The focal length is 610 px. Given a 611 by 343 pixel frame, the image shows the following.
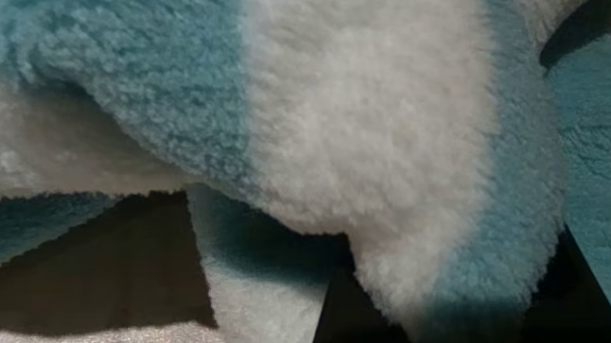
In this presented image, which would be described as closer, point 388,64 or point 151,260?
point 388,64

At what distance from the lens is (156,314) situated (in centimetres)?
16.2

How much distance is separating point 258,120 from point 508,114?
0.032 m

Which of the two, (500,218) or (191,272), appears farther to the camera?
(191,272)

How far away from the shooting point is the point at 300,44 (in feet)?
0.248

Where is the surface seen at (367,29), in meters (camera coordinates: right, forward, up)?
(0.008, 0.076, 0.018)

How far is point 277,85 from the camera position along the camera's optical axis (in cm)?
7.6

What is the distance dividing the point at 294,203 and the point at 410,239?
0.61 inches

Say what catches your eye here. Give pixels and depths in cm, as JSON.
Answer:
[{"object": "cloth", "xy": [318, 77], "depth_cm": 7.6}]

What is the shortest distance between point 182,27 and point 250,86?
1.1 cm

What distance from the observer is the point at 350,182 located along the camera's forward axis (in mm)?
76

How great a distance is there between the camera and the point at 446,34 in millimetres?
76

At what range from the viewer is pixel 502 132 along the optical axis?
2.99 inches

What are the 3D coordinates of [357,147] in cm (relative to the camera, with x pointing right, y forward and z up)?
(0.7, 7.5, 0.3)

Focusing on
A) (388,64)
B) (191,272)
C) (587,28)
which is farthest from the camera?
(191,272)

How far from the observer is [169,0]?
7.5 cm

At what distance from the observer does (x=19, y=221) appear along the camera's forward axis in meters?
0.135
